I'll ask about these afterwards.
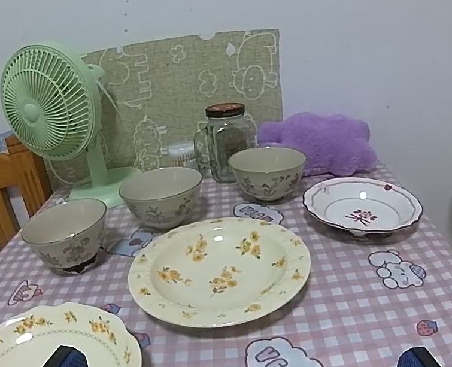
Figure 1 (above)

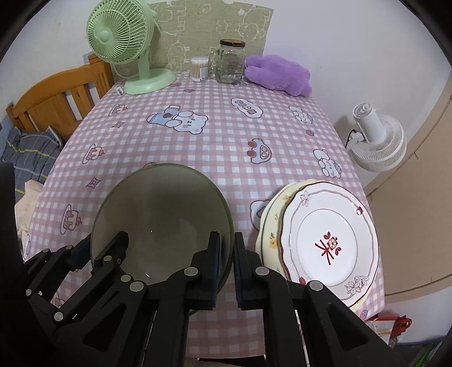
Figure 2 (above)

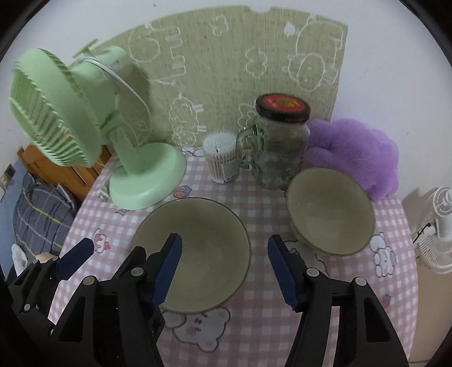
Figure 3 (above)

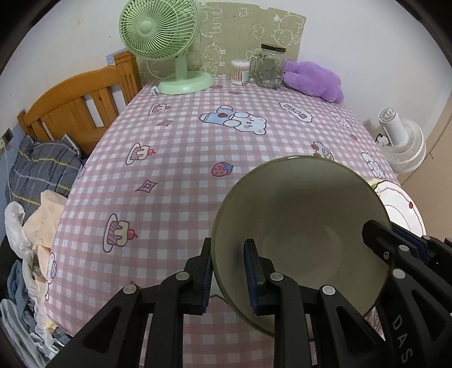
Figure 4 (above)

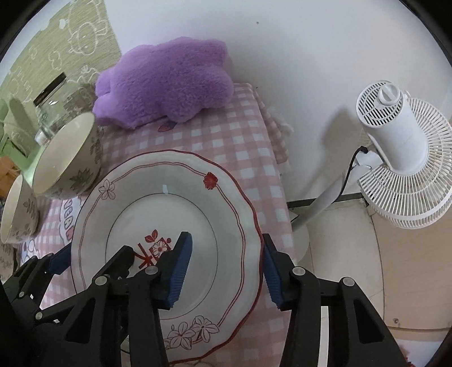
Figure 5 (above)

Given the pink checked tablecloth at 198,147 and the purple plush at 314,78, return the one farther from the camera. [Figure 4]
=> The purple plush is the more distant one.
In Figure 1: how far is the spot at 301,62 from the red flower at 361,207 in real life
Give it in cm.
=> Around 33.2 cm.
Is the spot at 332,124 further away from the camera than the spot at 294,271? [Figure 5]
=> yes
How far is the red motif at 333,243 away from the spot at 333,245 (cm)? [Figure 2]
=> About 0.3 cm, straight-line.
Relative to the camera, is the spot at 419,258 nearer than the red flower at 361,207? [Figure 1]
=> yes
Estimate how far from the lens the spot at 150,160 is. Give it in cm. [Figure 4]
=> It's about 25.7 cm away.
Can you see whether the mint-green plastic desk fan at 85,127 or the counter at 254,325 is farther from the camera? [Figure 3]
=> The farther one is the counter.
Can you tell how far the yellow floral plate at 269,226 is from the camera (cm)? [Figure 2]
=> About 19.7 cm from the camera.
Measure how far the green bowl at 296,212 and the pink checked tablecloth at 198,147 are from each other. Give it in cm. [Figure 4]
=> My estimate is 19.9 cm.
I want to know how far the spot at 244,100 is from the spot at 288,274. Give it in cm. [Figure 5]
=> About 23.6 cm, straight-line.
